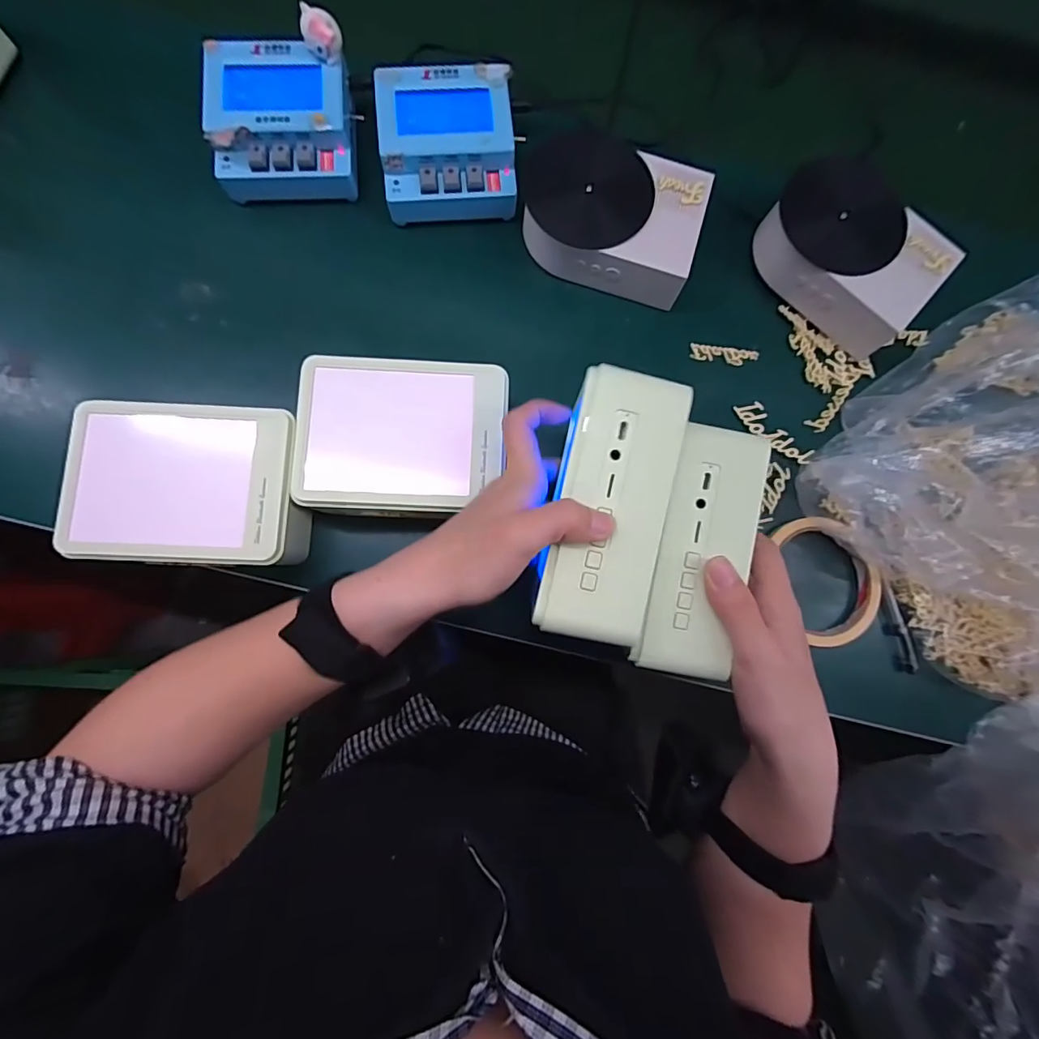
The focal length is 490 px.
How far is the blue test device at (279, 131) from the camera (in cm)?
37.9
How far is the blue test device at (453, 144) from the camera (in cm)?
38.6
